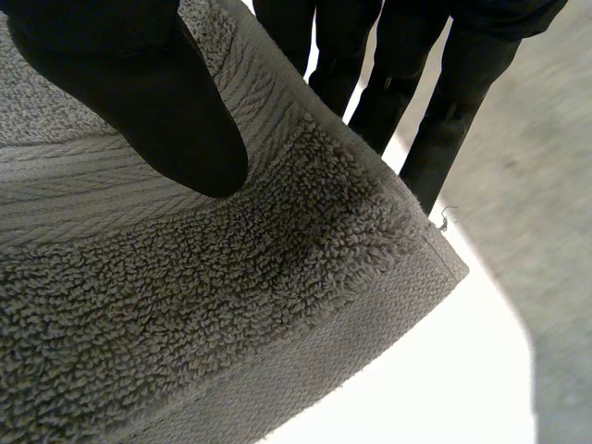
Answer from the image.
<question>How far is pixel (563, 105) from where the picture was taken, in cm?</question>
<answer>43.8 centimetres</answer>
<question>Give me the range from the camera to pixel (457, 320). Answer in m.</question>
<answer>0.368 metres</answer>
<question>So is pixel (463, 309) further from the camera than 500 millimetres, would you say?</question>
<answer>No</answer>
